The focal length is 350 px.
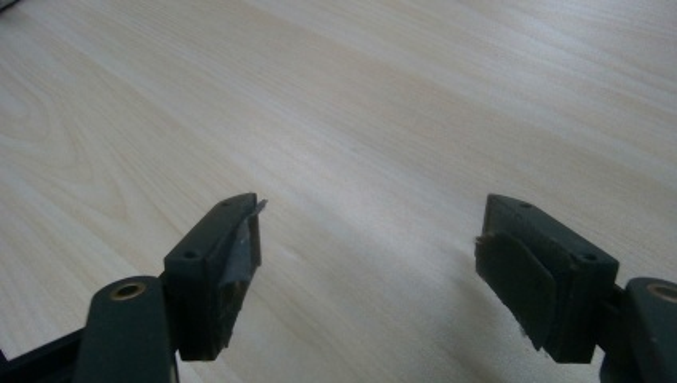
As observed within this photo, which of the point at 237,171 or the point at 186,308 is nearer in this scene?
the point at 186,308

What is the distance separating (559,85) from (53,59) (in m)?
0.275

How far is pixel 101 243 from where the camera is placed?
5.83 inches

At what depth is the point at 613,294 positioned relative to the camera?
64 millimetres

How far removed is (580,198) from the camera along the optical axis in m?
0.127

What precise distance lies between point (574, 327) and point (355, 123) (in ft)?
0.369

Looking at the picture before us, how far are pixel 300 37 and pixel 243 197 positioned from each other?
0.123m

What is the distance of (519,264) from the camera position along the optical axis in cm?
7.7

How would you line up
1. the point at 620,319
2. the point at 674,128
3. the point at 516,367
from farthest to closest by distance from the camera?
1. the point at 674,128
2. the point at 516,367
3. the point at 620,319

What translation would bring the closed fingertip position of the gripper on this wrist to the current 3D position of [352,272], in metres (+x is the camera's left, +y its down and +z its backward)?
(0.004, 0.023, -0.015)

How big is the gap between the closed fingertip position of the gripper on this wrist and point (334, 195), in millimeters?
32

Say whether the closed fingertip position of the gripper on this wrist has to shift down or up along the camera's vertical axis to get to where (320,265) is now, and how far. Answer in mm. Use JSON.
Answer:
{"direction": "down", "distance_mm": 21}

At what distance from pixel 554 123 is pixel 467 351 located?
9.7 centimetres

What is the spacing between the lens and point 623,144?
0.133 m

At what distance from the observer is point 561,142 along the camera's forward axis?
0.451 ft

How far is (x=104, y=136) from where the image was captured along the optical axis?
0.174m

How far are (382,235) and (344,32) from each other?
0.367 feet

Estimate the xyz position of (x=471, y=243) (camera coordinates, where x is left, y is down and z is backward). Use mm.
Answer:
(-49, 19, -126)

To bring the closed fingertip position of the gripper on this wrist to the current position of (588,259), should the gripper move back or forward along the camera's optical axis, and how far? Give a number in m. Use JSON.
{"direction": "back", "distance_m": 0.049}

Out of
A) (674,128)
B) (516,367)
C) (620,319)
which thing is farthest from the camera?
(674,128)

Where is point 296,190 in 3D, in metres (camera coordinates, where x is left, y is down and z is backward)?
(0.017, 0.000, -0.146)

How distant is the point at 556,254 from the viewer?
2.64 inches

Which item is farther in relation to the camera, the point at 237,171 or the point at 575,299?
the point at 237,171

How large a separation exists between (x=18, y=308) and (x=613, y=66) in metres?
0.269

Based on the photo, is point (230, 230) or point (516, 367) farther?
point (516, 367)

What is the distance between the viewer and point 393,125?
0.500 feet

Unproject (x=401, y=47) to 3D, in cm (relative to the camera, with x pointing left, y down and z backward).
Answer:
(-3.1, -7.1, -17.1)
